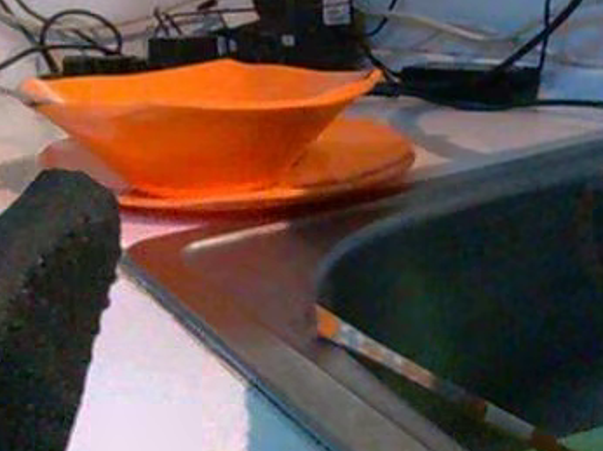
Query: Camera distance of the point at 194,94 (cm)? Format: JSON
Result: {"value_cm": 47.6}
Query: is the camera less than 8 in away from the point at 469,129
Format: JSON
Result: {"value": false}
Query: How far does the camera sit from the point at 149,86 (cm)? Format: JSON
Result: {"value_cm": 45.9}
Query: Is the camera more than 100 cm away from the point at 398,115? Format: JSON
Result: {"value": false}
